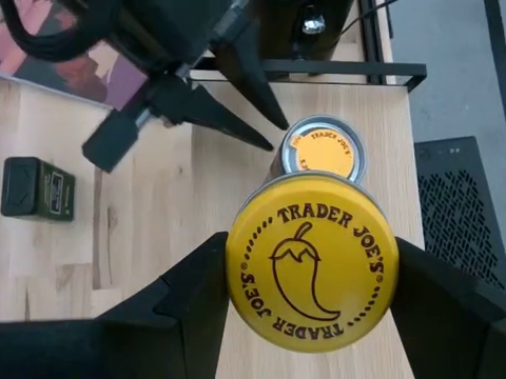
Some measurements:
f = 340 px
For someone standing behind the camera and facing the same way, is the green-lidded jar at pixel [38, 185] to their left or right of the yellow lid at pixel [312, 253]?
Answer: left
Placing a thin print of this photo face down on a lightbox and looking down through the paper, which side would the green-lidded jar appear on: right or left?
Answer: right
